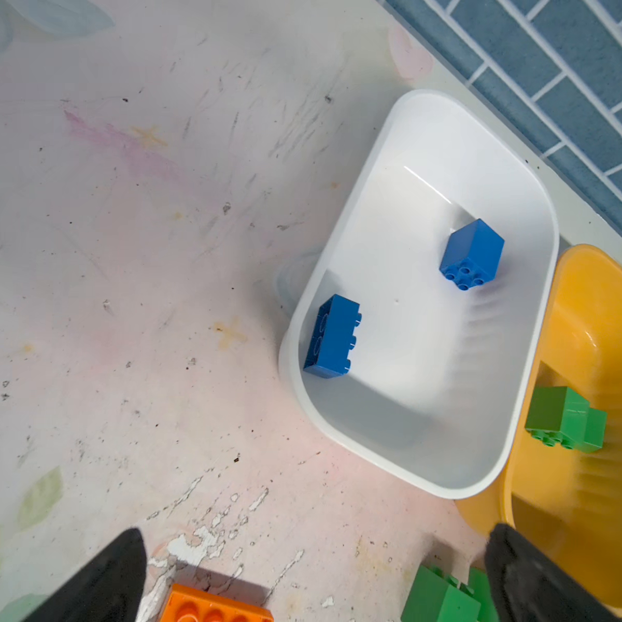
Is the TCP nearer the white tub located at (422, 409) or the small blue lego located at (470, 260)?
white tub
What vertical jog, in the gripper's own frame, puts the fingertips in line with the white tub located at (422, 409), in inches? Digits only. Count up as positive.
-3.4
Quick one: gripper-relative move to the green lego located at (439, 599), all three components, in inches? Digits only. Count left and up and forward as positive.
[-3.3, -6.5, 2.8]
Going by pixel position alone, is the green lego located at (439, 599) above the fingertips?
no
